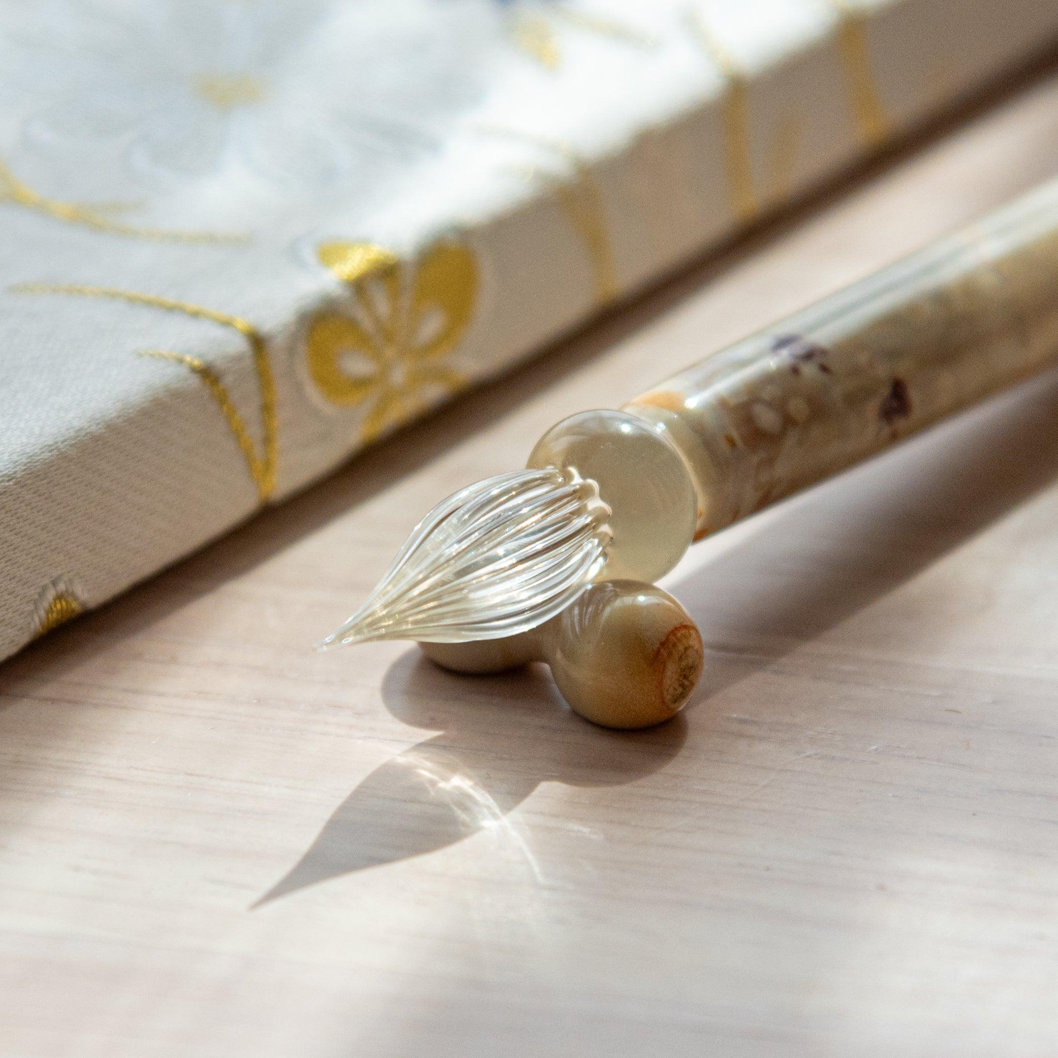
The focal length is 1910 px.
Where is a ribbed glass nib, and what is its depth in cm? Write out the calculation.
Location: (489, 561)
Edge pixels: (322, 648), (603, 503)
Size in the image = sqrt((603 - 322)^2 + (648 - 503)^2) = 316 px
Real size ≈ 2.2 cm
Distance = focal length * real size / size in the image = 1910 * 2.2 / 316 = 13.3 cm
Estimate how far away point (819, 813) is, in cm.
13.0
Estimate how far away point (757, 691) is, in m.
0.14
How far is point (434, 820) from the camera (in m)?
0.13
